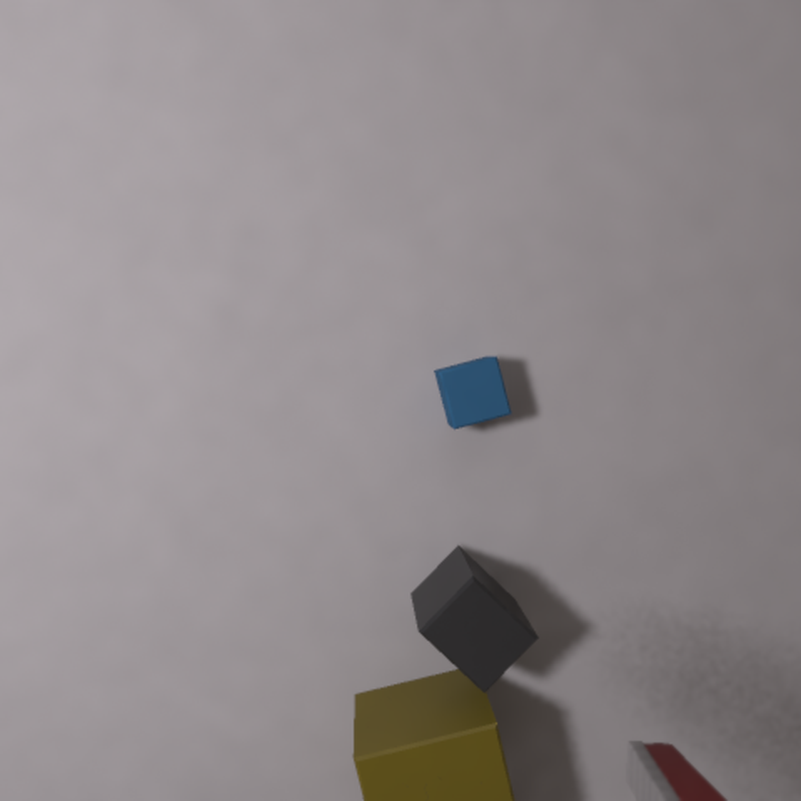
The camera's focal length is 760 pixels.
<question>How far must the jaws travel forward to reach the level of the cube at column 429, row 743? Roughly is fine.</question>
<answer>178 millimetres</answer>
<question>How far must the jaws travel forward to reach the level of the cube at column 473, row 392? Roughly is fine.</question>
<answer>217 millimetres</answer>
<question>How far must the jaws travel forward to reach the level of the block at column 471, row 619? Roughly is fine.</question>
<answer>187 millimetres</answer>
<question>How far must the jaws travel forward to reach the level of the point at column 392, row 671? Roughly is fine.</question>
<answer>237 millimetres</answer>
